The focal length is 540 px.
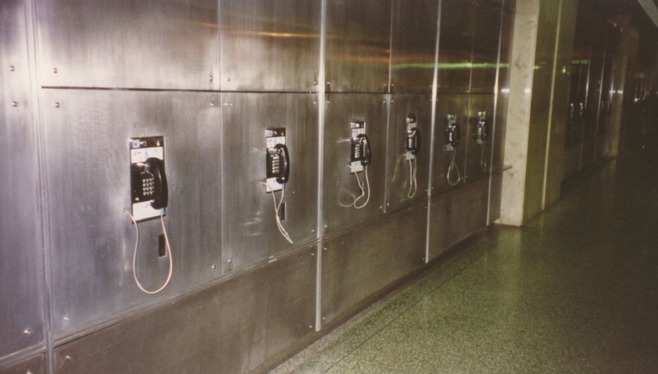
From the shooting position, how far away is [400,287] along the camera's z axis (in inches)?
179

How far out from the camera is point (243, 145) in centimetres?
267

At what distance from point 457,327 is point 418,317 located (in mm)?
292

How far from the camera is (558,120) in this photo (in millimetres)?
7590

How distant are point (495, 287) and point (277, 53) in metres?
2.93

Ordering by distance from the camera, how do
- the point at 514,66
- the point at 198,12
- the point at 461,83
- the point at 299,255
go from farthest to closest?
the point at 514,66
the point at 461,83
the point at 299,255
the point at 198,12

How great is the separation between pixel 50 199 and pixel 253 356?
1513mm

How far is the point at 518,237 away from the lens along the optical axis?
627 cm

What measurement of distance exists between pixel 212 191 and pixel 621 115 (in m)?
14.5

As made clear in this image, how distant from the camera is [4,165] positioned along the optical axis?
1687 millimetres

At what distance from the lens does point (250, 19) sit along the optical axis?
8.55ft

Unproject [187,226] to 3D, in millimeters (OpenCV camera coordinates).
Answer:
(-625, 174, 2404)

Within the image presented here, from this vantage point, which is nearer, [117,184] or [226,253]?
[117,184]

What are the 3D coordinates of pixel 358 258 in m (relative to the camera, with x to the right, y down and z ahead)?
(0.21, 0.50, 3.84)

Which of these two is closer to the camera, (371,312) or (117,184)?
(117,184)

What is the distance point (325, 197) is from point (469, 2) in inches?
113

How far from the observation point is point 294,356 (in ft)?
11.0

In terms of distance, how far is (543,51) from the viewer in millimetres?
6602

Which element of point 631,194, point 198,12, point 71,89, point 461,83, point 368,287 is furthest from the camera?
point 631,194

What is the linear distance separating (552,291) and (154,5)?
12.7 feet

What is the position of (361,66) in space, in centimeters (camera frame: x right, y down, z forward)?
(22, -79, 357)

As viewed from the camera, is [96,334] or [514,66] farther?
[514,66]

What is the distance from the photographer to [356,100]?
3.57m
